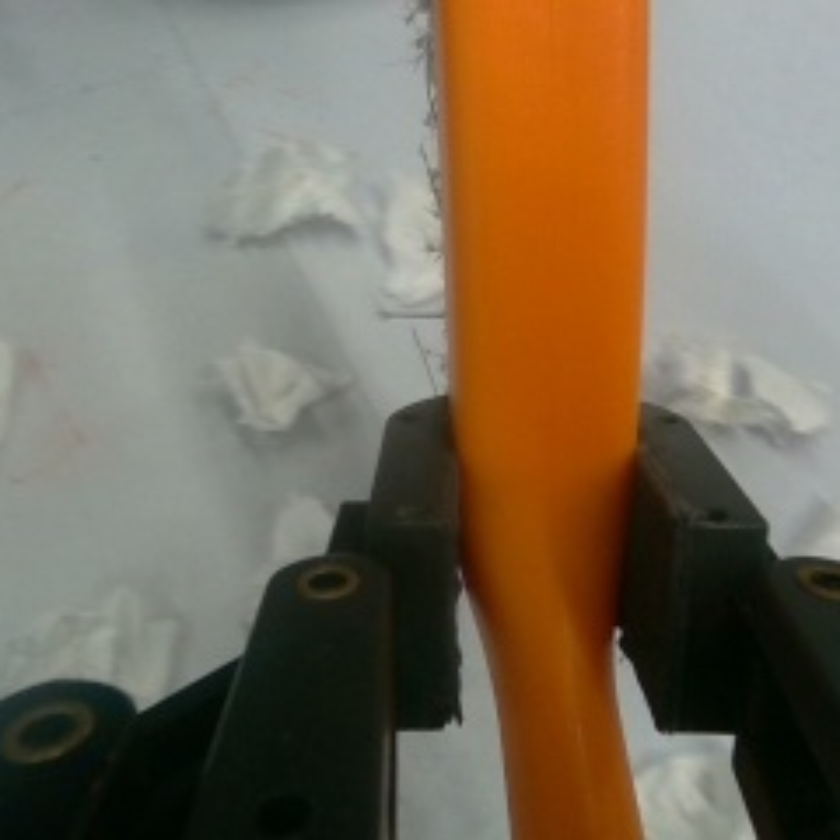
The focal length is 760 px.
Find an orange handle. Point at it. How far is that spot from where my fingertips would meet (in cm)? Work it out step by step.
Where the fingertips would meet: at (524, 463), depth ~ 11.2 cm
Orange handle: at (540, 64), depth ~ 7.6 cm
Forward = object depth - fingertip depth = 7.6 - 11.2 = -3.6 cm
Right of the fingertips ~ -0.1 cm
Down from the fingertips ~ -4.2 cm
Distance = sqrt(forward**2 + right**2 + down**2) = sqrt((-3.6)**2 + (-0.1)**2 + (-4.2)**2) = 5.5 cm
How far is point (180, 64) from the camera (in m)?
0.311
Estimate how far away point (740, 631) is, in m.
0.077
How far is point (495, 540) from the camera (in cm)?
9.0
